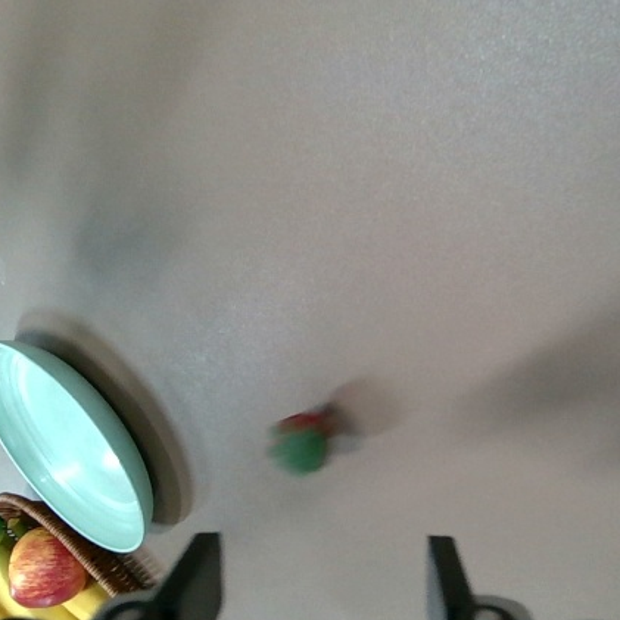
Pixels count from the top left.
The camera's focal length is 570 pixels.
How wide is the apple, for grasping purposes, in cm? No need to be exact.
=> about 7 cm
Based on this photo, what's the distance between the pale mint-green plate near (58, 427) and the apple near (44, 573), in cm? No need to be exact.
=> about 16 cm
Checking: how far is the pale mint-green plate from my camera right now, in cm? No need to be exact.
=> about 46 cm
